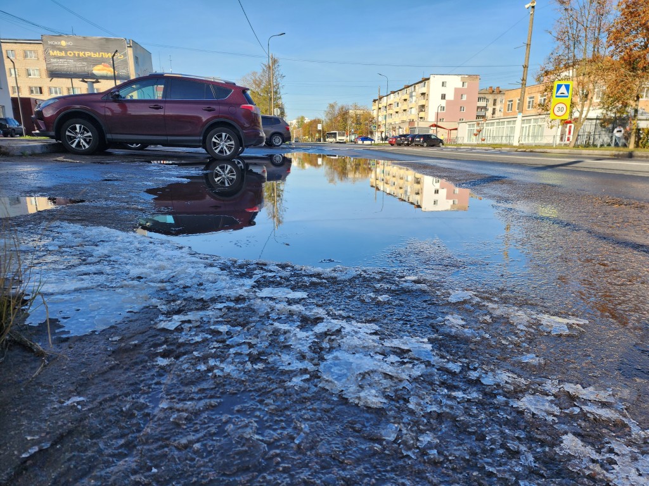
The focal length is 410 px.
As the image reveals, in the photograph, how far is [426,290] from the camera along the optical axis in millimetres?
2377

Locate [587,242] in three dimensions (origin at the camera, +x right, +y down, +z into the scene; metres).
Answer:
(2.34, -0.01, 3.61)

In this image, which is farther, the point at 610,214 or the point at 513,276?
the point at 610,214

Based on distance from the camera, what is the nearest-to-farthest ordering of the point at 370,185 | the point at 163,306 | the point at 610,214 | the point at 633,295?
the point at 163,306
the point at 633,295
the point at 610,214
the point at 370,185

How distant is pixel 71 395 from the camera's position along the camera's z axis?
1331mm

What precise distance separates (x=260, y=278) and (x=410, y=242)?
149 centimetres

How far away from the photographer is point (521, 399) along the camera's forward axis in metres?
1.39

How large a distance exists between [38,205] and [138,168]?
410cm

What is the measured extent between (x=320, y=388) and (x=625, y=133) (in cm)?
4651

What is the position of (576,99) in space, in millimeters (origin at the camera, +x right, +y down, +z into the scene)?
(27929, -15985, 44969)

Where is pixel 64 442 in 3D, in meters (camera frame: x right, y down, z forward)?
(-0.73, 0.56, 1.14)

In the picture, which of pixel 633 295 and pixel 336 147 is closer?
pixel 633 295

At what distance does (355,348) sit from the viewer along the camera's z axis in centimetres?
167

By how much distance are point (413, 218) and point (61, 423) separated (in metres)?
3.80

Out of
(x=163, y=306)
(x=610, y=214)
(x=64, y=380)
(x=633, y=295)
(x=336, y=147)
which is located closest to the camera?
(x=64, y=380)

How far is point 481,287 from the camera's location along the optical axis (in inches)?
96.0

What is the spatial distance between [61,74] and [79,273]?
60410 millimetres

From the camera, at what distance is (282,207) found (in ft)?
16.4

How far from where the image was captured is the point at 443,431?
123cm

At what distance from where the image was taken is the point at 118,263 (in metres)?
2.57

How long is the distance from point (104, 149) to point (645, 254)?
1017cm

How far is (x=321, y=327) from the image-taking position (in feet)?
6.07

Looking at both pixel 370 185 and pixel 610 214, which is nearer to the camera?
pixel 610 214
